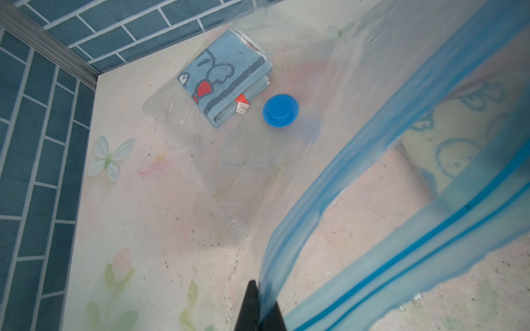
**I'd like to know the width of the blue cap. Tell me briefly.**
Roughly 5.5 centimetres.

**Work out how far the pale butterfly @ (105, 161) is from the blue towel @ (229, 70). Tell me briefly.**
Somewhere around 29.2 centimetres.

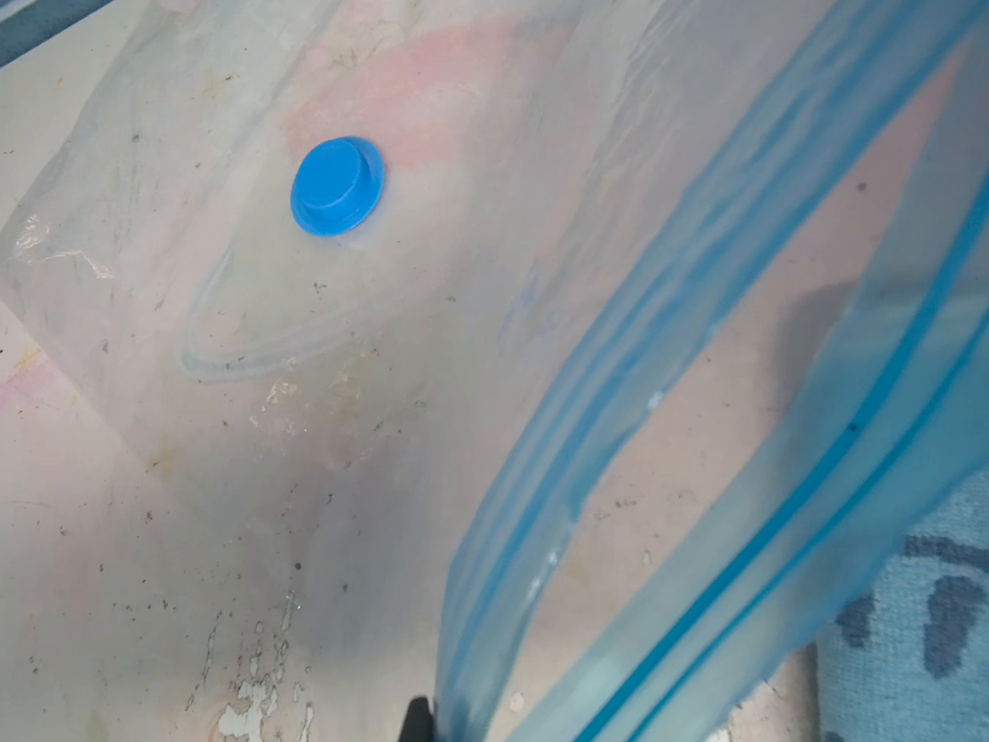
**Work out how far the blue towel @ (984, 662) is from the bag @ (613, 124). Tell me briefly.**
Somewhere around 21.0 centimetres.

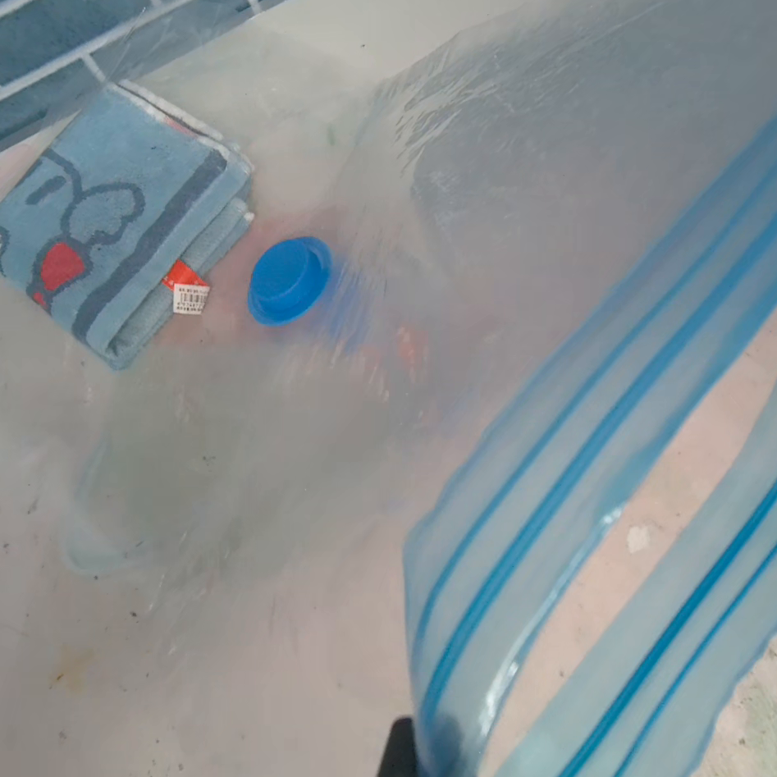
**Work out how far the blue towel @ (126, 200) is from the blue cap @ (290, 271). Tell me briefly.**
Somewhere around 13.4 centimetres.

